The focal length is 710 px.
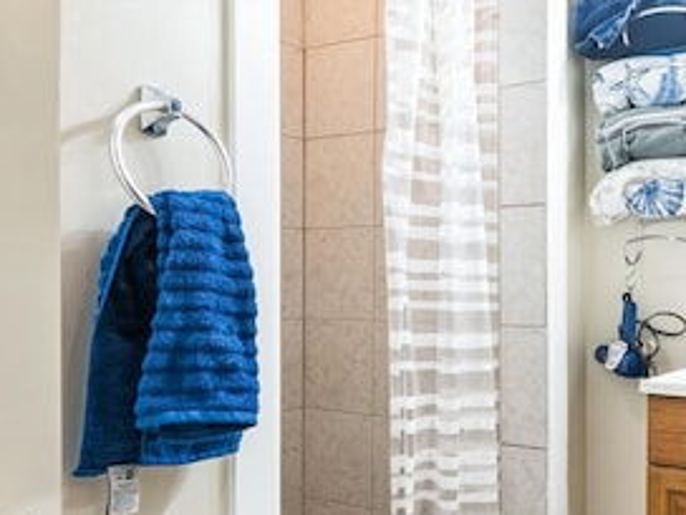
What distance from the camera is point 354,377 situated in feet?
8.51

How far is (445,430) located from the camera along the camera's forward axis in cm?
181

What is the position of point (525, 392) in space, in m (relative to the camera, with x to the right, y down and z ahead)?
(0.49, 0.36, 1.84)

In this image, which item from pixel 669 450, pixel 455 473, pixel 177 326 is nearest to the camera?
pixel 177 326

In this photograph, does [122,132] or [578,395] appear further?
[578,395]

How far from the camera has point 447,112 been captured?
186 centimetres

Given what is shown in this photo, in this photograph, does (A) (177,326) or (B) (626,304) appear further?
(B) (626,304)

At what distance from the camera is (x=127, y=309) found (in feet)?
2.91

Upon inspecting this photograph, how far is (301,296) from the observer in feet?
9.06

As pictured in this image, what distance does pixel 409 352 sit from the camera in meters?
1.81

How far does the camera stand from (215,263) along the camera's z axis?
0.89 m

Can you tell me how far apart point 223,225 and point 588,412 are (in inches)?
56.5

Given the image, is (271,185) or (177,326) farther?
(271,185)

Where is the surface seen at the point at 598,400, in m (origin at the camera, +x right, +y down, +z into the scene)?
(0.74, 0.41, 1.95)

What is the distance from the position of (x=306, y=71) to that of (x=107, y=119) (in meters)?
1.93

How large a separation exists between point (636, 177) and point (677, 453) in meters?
0.75

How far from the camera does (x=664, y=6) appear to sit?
5.58ft

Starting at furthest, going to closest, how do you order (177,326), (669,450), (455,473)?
(455,473) → (669,450) → (177,326)

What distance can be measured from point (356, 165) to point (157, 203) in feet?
5.75

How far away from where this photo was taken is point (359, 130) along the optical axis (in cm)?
259

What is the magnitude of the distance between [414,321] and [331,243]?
890 mm

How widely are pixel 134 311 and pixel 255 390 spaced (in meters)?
0.16

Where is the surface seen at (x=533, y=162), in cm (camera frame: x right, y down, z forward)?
(51, -25, 185)
